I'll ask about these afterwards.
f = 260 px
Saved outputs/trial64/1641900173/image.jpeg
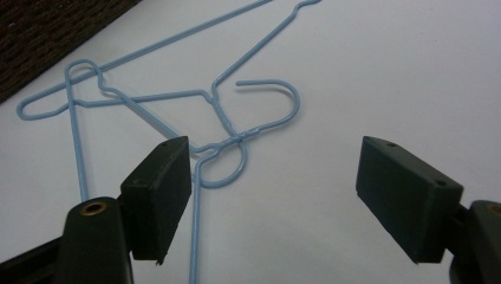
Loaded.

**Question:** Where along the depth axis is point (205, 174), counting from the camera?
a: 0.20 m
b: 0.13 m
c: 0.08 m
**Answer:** a

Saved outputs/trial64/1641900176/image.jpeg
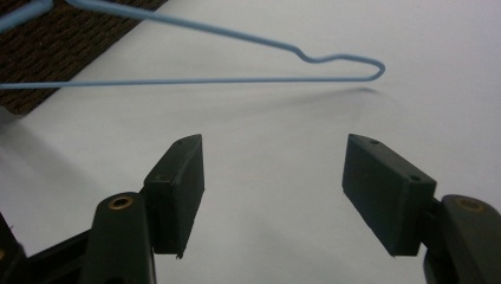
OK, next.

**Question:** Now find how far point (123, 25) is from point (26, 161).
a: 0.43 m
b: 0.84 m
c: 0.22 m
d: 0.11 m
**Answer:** c

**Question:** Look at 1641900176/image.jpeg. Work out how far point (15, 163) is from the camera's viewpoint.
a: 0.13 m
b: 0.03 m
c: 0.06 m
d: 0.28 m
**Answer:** d

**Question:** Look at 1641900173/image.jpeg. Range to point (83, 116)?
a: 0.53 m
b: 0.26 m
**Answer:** b

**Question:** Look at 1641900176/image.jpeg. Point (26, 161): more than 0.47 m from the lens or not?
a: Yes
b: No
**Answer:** b

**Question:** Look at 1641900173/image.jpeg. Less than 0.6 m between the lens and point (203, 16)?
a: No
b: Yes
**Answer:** b

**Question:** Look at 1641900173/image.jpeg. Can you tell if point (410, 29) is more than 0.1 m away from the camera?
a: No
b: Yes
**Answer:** b

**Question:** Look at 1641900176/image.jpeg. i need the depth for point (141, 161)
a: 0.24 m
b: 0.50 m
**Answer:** a

